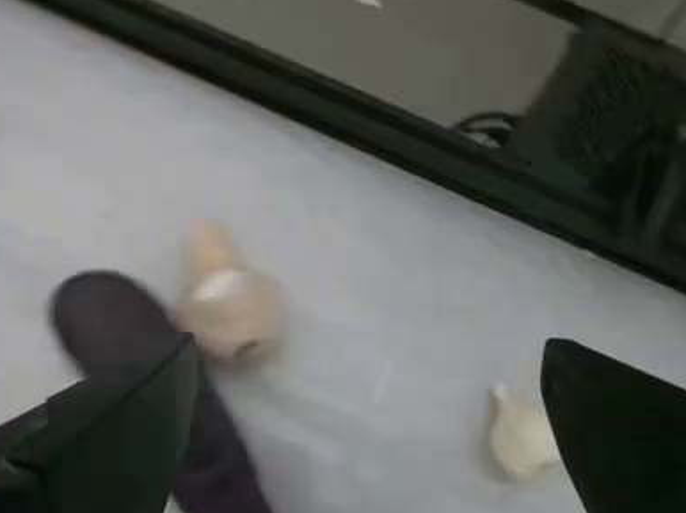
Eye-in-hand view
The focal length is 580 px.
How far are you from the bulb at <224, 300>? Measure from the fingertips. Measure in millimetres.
Around 122mm to the bulb at <224, 300>.

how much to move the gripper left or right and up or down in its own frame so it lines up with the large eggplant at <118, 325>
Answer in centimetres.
You'd move 8.7cm left and 4.5cm down.

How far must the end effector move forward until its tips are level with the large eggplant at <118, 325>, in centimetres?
9.8cm ahead.

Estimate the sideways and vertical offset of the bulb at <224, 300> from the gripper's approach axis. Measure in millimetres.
Go 47mm left and 38mm down.

